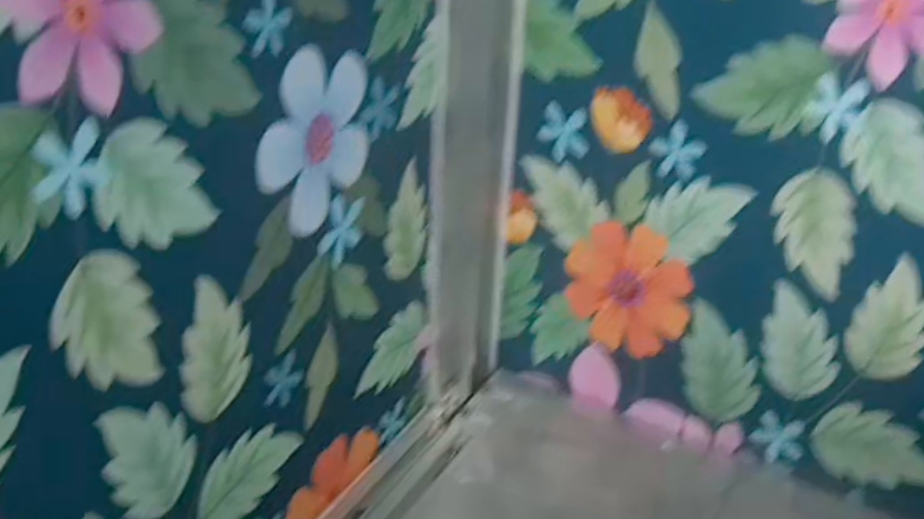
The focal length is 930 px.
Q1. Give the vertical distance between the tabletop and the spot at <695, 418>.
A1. It's 0.0 centimetres up.

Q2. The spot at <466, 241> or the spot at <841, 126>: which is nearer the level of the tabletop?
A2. The spot at <466, 241> is lower.

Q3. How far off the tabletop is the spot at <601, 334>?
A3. It's 3.3 centimetres up.

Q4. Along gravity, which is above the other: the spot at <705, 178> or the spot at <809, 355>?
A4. It's the spot at <705, 178>.

